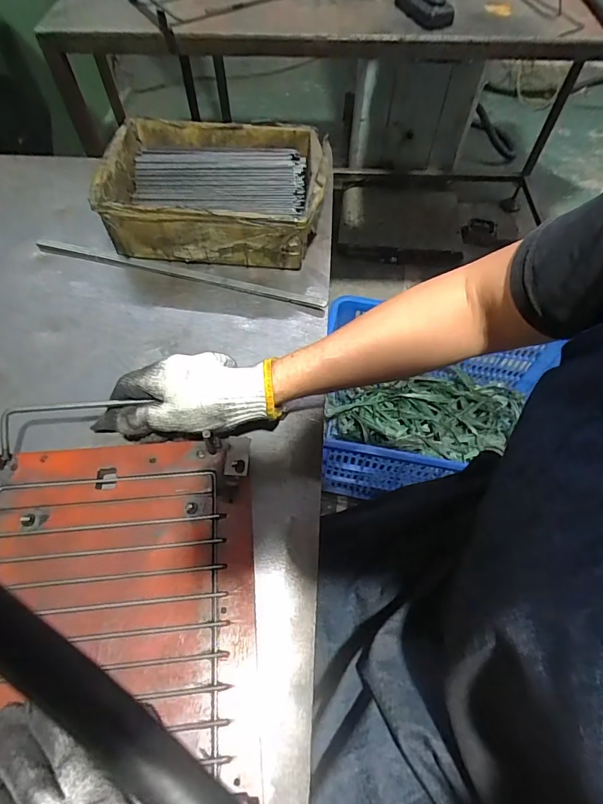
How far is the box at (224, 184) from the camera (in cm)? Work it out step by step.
Endpoints: (91, 185), (324, 200)
Real size ~ 28.8 cm
Apparent size = sqrt((324 - 91)**2 + (200 - 185)**2) = 233 px
Focal length ~ 430 px
Depth = focal length * real size / apparent size = 430 * 28.8 / 233 = 53.2 cm
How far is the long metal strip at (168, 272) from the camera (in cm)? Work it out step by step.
Endpoints: (42, 241), (326, 301)
Real size ~ 34.4 cm
Apparent size = sqrt((326 - 42)**2 + (301 - 241)**2) = 290 px
Depth = focal length * real size / apparent size = 430 * 34.4 / 290 = 51.0 cm
